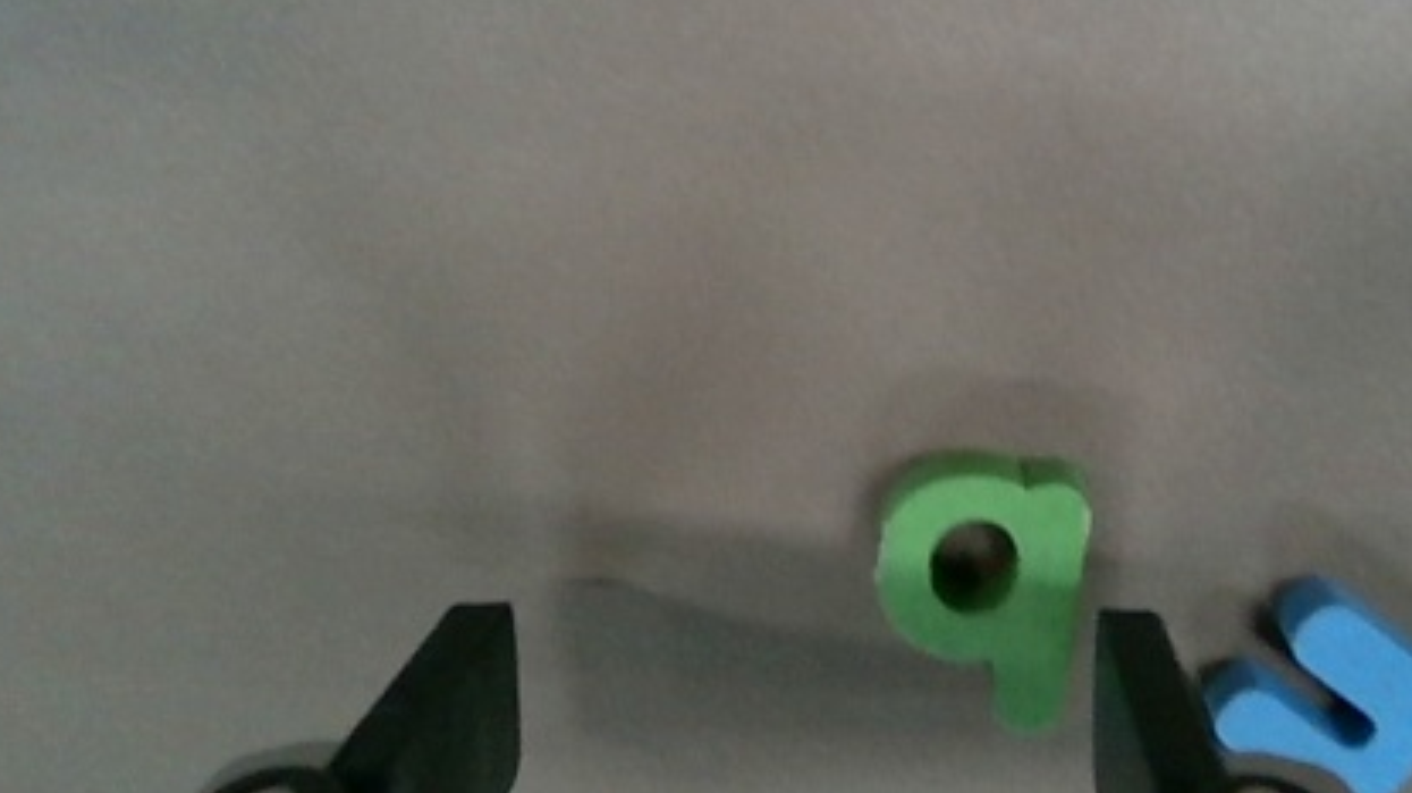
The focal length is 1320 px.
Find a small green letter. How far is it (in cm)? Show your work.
Position in the image: (984, 529)
Endpoints: (879, 574), (1075, 600)
Span in pixels = sqrt((1075 - 879)^2 + (600 - 574)^2) = 198 px
Actual span ≈ 2.3 cm
Distance = focal length * actual span / span in pixels = 1320 * 2.3 / 198 = 15.3 cm
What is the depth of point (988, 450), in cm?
15.7
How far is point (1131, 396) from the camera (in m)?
0.156
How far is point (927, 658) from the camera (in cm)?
16.2
